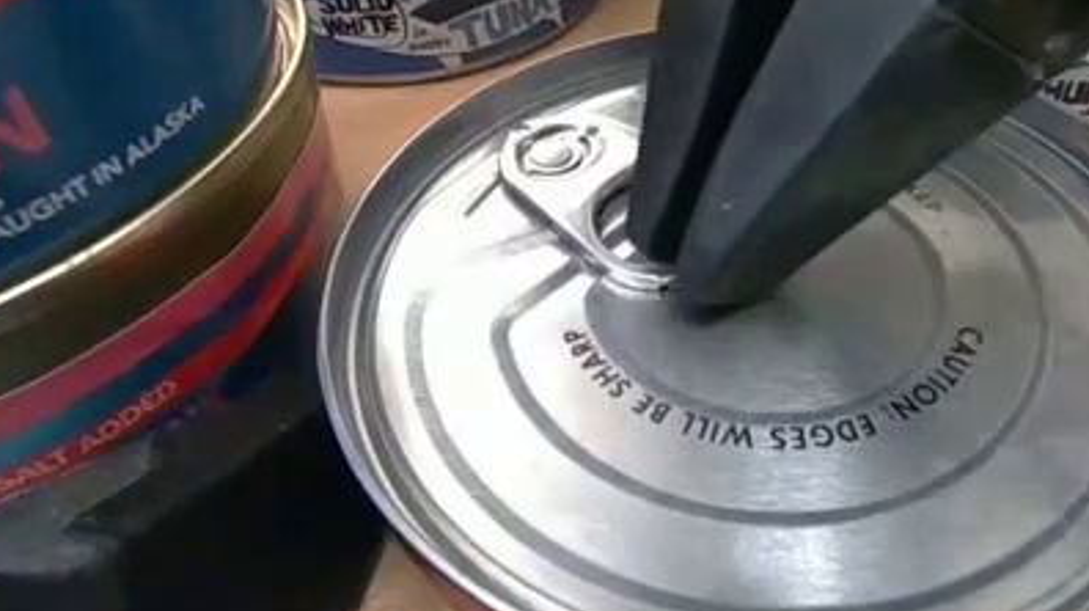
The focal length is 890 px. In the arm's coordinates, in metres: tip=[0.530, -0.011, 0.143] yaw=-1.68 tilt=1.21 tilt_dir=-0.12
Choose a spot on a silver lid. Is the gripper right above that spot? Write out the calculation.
Silver lid: at (837, 491)
Spot straight below the gripper: (758, 364)
Offset right in the picture ≈ 0.002 m
Offset up in the picture ≈ -0.032 m
Picture right, in the arm's axes = (cos(yaw), sin(yaw)) = (cos(-1.68), sin(-1.68)) = (-0.109, -0.994)
Picture up, in the arm's axes = (-sin(yaw), cos(yaw)) = (0.994, -0.109)
Move = offset right × picture right + offset up × picture up = 0.002 × (-0.109, -0.994) + (-0.032) × (0.994, -0.109) = (-0.032, 0.002) m
Goal = tip + move = (0.530, -0.011) + (-0.032, 0.002) = (0.498, -0.009) m
Distance to move = √((-0.032)² + 0.002²) = 0.032 m
Lined up (within 0.02 m)? 0.032 ≥ 0.02, so no
